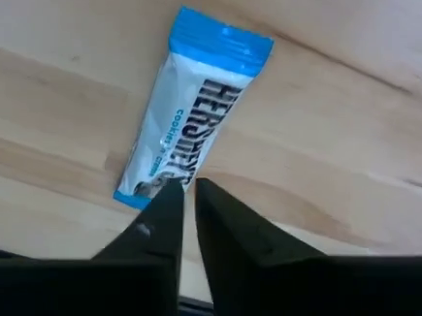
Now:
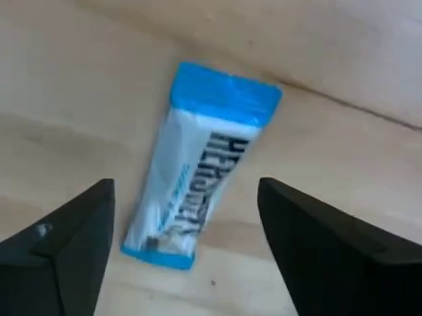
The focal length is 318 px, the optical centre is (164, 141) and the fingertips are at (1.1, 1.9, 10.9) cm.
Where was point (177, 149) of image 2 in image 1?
[172, 93]
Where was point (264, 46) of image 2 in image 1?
out of view
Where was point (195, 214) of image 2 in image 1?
[186, 161]
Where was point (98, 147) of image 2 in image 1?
[98, 93]
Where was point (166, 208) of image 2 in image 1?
[158, 154]
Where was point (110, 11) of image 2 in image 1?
out of view
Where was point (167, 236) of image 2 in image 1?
[158, 182]
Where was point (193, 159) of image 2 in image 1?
[186, 104]
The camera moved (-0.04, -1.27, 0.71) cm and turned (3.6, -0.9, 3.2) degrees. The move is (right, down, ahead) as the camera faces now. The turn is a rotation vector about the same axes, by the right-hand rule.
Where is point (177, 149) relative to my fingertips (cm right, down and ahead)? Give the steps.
Match in image 1: (172, 93)
Lens distortion: small
With the camera's turn undone = (172, 93) rotated by (-3.6, 0.9, -3.2) degrees = (175, 113)
Parallax in y = 113 - 149 = -36 px
Pixels from centre = 113 - 141 = -28 px
Depth = (focal length * move down - pixels from centre * move ahead) / parallax = (318 * (-1.27) - (-28) * 0.71) / (-36) = (-403.86 - (-19.88)) / (-36) = -383.98 / (-36) = 10.7 cm
Right of the camera = (x - centre x) * depth / focal length = (177 - 164) * 10.7 / 318 = 0.4 cm
Down from the camera = (y - centre y) * depth / focal length = (149 - 141) * 10.7 / 318 = 0.3 cm
From the fingertips = (right, down, depth) - fingertips = (0.4, 0.3, 10.7) - (1.1, 1.9, 10.9) = (-0.7, -1.6, -0.2) cm
Would closing now pinch that exact spot? maybe
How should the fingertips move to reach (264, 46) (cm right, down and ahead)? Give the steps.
Match in image 1: out of view, so can't triangulate
Estimated depth ~ 9.4 cm
Right of the camera = (x - centre x) * depth / focal length = (264 - 164) * 9.4 / 318 = 3.0 cm
Down from the camera = (y - centre y) * depth / focal length = (46 - 141) * 9.4 / 318 = -2.8 cm
From the fingertips = (right, down, depth) - fingertips = (3.0, -2.8, 9.4) - (1.1, 1.9, 10.9) = (1.9, -4.7, -1.5) cm
Would closing now pinch that exact spot? no
